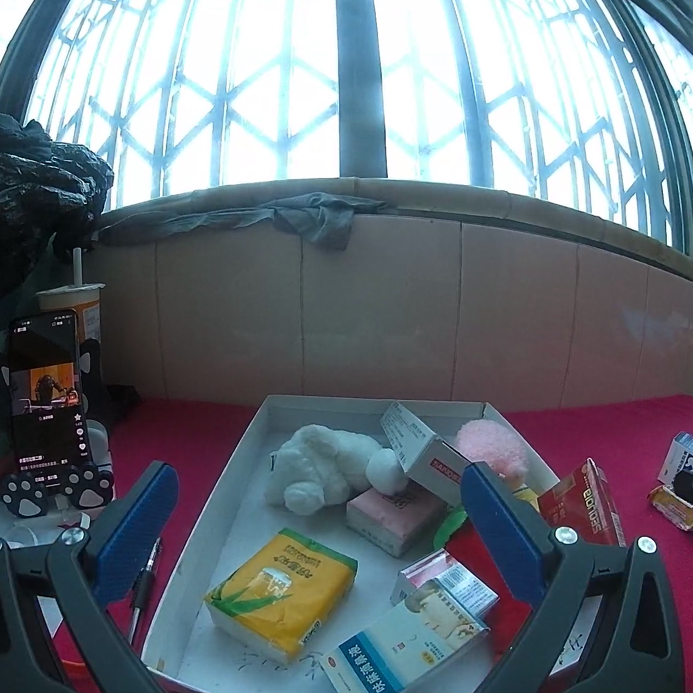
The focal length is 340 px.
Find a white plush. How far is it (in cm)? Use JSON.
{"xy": [322, 467], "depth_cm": 22.3}
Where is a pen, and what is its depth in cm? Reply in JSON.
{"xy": [145, 580], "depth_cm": 15.6}
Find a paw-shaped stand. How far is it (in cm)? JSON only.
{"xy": [87, 486], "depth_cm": 19.8}
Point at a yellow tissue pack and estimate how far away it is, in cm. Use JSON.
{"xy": [279, 597], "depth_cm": 13.6}
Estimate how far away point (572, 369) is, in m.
0.393
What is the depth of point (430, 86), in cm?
46.5
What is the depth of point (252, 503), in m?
0.247
